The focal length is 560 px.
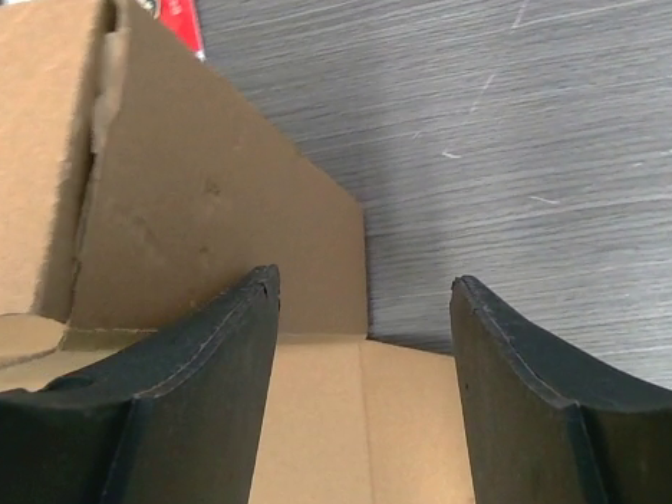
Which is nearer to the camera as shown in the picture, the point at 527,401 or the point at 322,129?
the point at 527,401

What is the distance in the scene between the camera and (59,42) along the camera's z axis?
0.343 feet

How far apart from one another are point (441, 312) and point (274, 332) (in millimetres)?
129

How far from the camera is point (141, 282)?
112 mm

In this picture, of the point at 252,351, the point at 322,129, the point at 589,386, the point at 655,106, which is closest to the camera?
the point at 589,386

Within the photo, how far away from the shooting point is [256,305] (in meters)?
0.125

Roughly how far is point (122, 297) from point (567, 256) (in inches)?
7.80

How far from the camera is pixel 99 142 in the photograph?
0.102 meters

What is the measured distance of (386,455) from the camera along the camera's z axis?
26.2 cm

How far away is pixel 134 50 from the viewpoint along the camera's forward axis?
4.28 inches

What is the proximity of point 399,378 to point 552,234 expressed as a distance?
0.095 m

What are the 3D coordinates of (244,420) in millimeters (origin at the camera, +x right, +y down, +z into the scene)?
(-18, 33, 115)

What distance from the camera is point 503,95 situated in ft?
0.833

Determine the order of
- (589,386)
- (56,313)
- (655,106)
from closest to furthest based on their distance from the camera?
1. (589,386)
2. (56,313)
3. (655,106)

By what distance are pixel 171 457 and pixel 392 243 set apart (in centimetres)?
19.9

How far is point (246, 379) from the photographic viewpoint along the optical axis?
0.376 ft

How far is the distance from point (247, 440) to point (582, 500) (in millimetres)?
74

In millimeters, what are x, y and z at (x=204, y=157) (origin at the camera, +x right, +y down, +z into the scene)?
(-31, -22, 132)

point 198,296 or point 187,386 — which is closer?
point 187,386

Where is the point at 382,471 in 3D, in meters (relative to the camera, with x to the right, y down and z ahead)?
(0.022, 0.100, 0.262)

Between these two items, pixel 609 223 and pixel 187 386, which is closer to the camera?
pixel 187 386

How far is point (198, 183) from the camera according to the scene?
131 mm

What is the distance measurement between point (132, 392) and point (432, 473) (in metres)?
0.213
